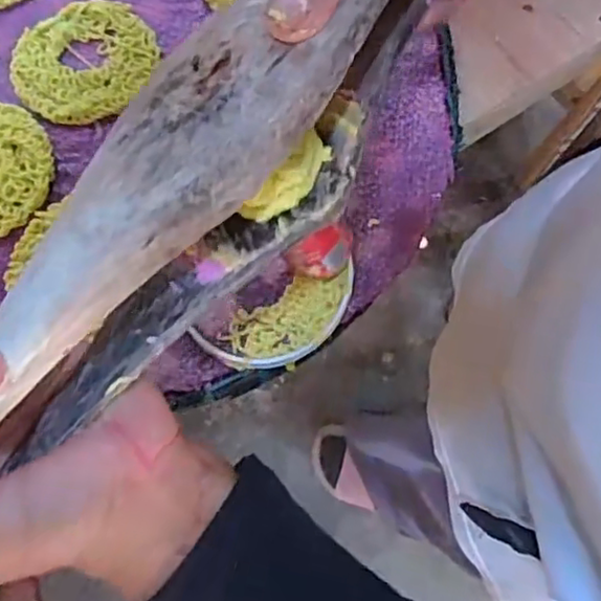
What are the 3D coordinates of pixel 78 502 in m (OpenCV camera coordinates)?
(-0.073, 0.064, 0.228)

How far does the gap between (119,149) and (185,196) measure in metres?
0.03

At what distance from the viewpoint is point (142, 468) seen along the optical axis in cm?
23.8

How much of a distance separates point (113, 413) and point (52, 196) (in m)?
0.15

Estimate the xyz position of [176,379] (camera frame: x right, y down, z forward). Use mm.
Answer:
(-58, 35, 319)

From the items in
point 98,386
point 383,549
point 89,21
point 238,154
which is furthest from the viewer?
point 383,549

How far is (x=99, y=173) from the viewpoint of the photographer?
0.21 m

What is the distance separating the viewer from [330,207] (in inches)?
9.48

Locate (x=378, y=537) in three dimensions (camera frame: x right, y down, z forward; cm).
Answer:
(13.0, 39.2, 120.5)

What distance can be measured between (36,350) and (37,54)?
220 millimetres

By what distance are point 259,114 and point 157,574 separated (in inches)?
6.15

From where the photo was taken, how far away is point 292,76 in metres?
0.21

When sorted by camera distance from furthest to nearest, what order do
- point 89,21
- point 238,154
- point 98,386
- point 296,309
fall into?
point 89,21 → point 296,309 → point 98,386 → point 238,154

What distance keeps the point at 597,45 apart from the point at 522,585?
0.33 metres

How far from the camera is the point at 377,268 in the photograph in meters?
0.33

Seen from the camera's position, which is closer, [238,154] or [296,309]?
[238,154]

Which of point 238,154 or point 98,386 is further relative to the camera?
point 98,386

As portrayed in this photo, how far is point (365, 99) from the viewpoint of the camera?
9.95 inches

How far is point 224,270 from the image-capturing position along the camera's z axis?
0.24 metres

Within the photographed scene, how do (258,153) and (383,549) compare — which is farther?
(383,549)

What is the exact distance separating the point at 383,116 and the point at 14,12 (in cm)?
22.3

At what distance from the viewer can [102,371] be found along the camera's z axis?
241 mm

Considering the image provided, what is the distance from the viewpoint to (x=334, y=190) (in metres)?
0.24
